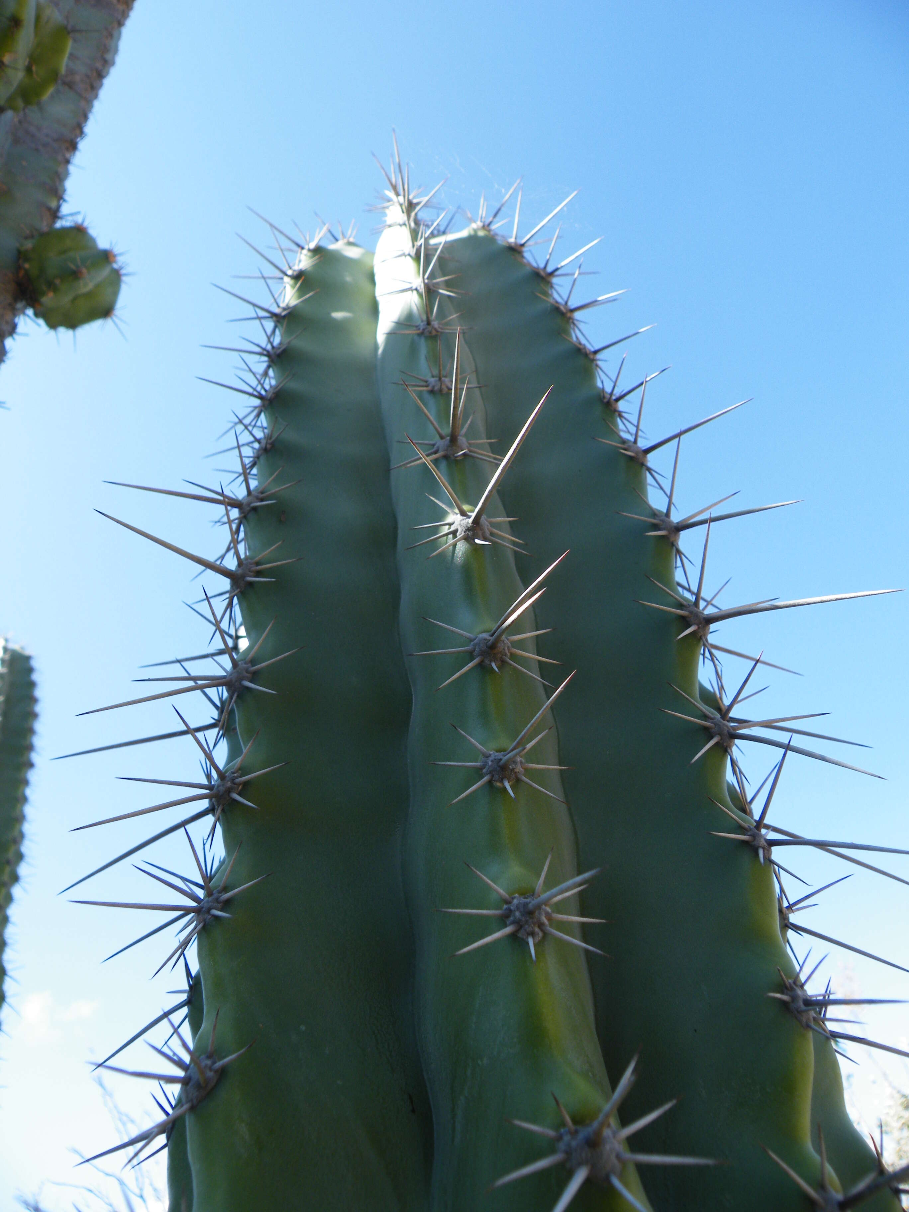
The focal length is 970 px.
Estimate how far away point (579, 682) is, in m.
0.394
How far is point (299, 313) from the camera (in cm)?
51.9
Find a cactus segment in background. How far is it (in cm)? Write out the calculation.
Pixel: (69, 278)
Edge pixels: (35, 239), (106, 318)
Size in the image = √((106 − 35)² + (318 − 239)²) = 106 px
Physical size ≈ 6.5 cm
Depth = focal length × physical size ÷ size in the image = 970 × 6.5 ÷ 106 = 59.5 cm
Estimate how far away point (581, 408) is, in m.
0.450
